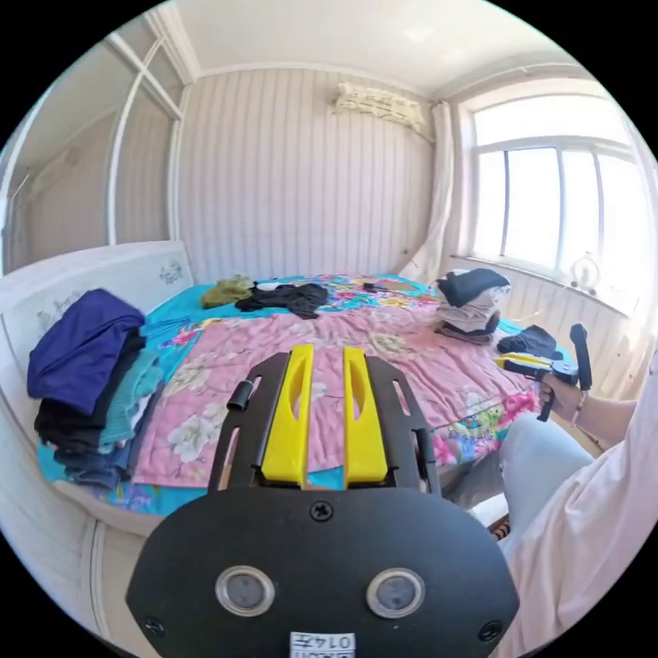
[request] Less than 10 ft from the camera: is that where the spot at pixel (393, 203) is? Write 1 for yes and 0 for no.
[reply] 1
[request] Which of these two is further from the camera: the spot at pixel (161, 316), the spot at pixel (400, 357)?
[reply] I think the spot at pixel (161, 316).
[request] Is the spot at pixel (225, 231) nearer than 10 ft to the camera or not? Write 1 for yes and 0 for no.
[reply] 1
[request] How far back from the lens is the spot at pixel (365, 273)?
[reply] Its depth is about 8.0 ft.
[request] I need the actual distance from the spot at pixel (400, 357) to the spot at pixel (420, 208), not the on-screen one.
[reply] It's about 7.7 ft.
